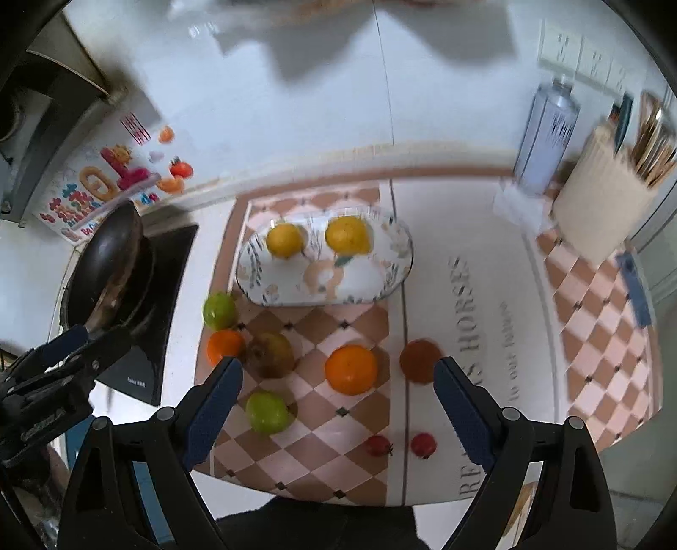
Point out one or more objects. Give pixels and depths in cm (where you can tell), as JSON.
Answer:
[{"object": "darker brownish-orange fruit", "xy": [420, 361], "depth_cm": 28.5}, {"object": "beige utensil holder", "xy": [601, 207]}, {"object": "spray can", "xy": [550, 136]}]

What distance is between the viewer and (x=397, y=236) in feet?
1.265

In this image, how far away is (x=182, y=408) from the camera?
0.070 m

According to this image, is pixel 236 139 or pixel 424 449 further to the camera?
pixel 236 139

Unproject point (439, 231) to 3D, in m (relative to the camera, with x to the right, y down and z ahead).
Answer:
(0.167, -0.092, 0.398)

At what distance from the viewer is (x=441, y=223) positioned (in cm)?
40.3

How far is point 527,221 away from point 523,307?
0.531 ft

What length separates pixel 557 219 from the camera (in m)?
0.340

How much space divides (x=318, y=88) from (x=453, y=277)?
1.199 ft

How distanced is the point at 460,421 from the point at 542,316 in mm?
347

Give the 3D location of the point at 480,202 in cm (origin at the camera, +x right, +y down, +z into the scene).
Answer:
(26.1, -15.5, 40.5)

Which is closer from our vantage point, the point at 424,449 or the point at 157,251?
the point at 424,449

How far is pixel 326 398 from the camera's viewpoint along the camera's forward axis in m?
0.330

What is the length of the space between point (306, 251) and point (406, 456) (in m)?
0.343

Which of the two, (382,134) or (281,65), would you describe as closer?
(281,65)

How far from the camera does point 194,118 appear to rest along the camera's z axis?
13.85 inches

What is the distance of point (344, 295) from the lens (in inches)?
14.62

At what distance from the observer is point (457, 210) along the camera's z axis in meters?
0.407
